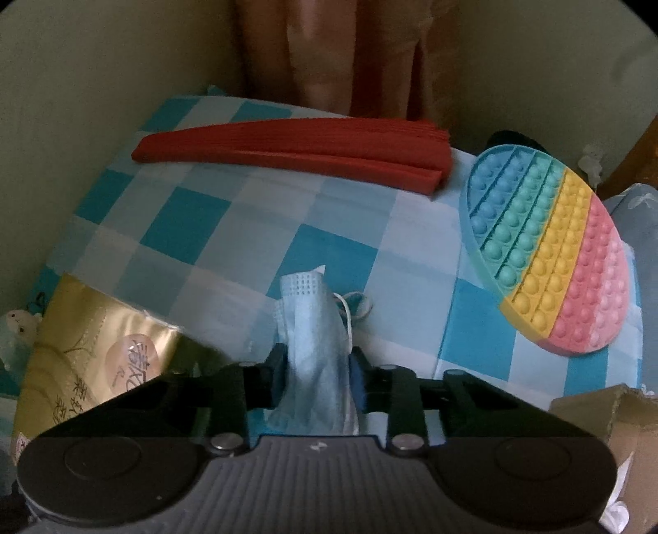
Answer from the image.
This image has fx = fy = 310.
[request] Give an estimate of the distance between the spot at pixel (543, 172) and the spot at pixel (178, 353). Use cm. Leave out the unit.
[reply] 30.5
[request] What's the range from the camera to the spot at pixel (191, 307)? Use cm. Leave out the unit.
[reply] 17.9
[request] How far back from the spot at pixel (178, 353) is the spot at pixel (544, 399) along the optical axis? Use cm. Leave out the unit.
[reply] 3.8
